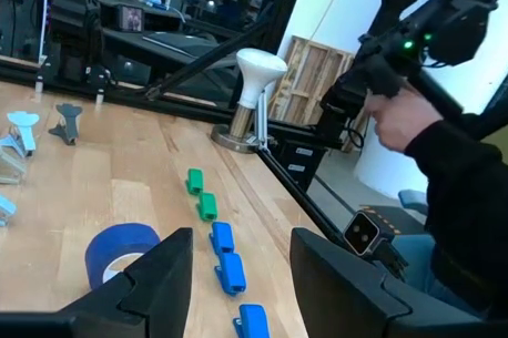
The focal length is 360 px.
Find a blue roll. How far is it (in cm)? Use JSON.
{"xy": [129, 238], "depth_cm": 24.9}
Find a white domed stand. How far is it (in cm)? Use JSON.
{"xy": [262, 65], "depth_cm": 62.8}
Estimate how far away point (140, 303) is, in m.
0.061
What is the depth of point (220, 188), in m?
0.537
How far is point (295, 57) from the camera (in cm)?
372.2
